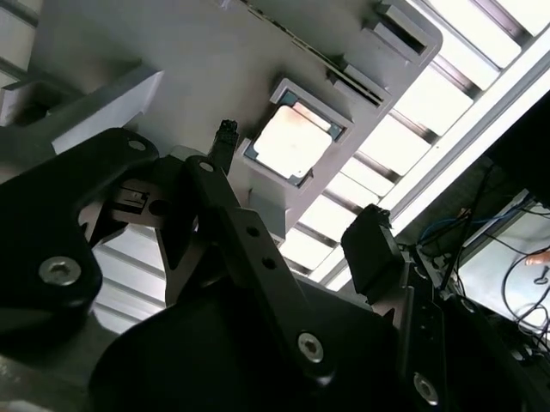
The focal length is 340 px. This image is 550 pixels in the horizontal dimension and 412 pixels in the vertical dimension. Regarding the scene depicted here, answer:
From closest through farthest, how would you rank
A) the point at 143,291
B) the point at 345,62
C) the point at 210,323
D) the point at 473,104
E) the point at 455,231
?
the point at 210,323
the point at 345,62
the point at 473,104
the point at 143,291
the point at 455,231

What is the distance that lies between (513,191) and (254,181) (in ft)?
3.88

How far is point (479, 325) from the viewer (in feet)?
0.32

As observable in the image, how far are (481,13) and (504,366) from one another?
0.690ft

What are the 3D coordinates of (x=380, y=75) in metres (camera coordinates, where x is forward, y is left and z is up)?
(0.219, -0.069, 0.084)

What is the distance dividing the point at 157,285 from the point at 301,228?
15.5 centimetres

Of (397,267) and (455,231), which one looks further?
(455,231)

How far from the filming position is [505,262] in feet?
4.06

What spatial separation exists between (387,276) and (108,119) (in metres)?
0.15

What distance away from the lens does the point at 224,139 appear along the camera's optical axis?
136 mm

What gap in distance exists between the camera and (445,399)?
0.218 feet

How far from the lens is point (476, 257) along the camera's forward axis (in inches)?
48.31

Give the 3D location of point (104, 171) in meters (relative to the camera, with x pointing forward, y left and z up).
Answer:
(0.086, 0.043, 0.008)

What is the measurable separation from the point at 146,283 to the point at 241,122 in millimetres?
196

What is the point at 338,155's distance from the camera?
251mm

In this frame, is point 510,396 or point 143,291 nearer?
point 510,396

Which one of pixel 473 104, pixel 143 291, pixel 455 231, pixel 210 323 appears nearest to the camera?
pixel 210 323

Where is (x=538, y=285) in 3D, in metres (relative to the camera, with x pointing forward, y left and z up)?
(1.303, -1.025, -0.314)

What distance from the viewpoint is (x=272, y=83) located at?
22.4 centimetres

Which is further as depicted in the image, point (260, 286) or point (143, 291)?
point (143, 291)

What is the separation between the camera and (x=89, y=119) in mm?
144

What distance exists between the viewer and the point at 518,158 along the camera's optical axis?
100.6 centimetres

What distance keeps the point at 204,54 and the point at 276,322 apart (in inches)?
7.72
